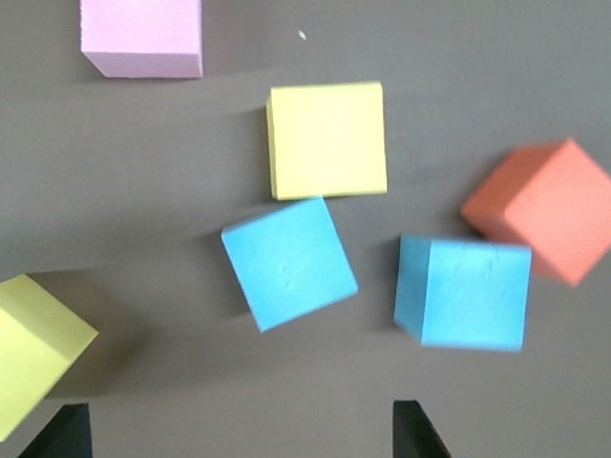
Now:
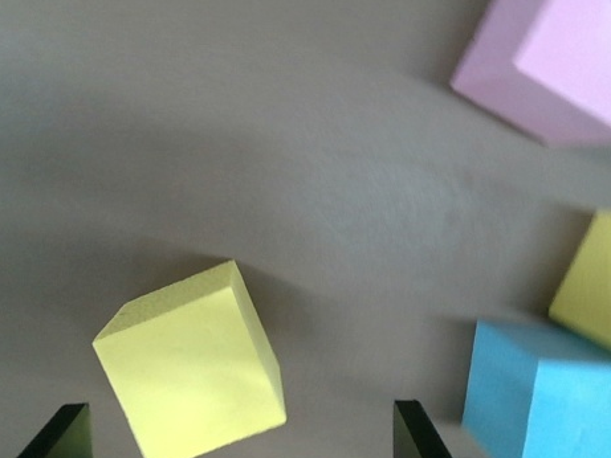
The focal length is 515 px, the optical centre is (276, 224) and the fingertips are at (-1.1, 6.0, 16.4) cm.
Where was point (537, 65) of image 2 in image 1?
[97, 43]
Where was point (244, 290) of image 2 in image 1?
[29, 289]
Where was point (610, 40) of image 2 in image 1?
[139, 0]
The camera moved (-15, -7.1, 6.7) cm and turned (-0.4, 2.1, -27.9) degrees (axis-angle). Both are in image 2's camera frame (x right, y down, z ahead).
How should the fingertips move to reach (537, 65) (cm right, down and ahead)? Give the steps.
Same point in image 1: (97, 43)
Lens distortion: small
Without the rotation = (97, 43) rotated by (0.4, -2.1, 27.9) degrees = (184, -31)
Shift in x = 184 - 537 = -353 px
Pixels from centre = 184 - 276 = -92 px
Depth = (focal length · move right - pixels from centre · move ahead) / shift = (515 · (-15) - (-92) · 6.7) / (-353) = (-7725 - (-616.4)) / (-353) = -7108.6 / (-353) = 20.1 cm
Right of the camera = (x - centre x) · depth / focal length = (537 - 276) · 20.1 / 515 = 10.2 cm
Down from the camera = (y - centre y) · depth / focal length = (65 - 224) · 20.1 / 515 = -6.2 cm
From the fingertips = (right, down, depth) - fingertips = (10.2, -6.2, 20.1) - (-1.1, 6.0, 16.4) = (11.3, -12.2, 3.7) cm
Would the fingertips close on that exact spot? no
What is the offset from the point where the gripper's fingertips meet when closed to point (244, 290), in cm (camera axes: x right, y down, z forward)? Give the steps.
Same point in image 1: (29, 289)
Lens distortion: small
Without the rotation = (29, 289) rotated by (0.4, -2.1, 27.9) degrees = (5, 157)
Shift in x = 5 - 244 = -239 px
Pixels from centre = 5 - 276 = -271 px
Depth = (focal length · move right - pixels from centre · move ahead) / shift = (515 · (-15) - (-271) · 6.7) / (-239) = (-7725 - (-1815.7)) / (-239) = -5909.3 / (-239) = 24.7 cm
Right of the camera = (x - centre x) · depth / focal length = (244 - 276) · 24.7 / 515 = -1.5 cm
Down from the camera = (y - centre y) · depth / focal length = (290 - 224) · 24.7 / 515 = 3.2 cm
From the fingertips = (right, down, depth) - fingertips = (-1.5, 3.2, 24.7) - (-1.1, 6.0, 16.4) = (-0.4, -2.8, 8.3) cm
Would the fingertips close on that exact spot? no
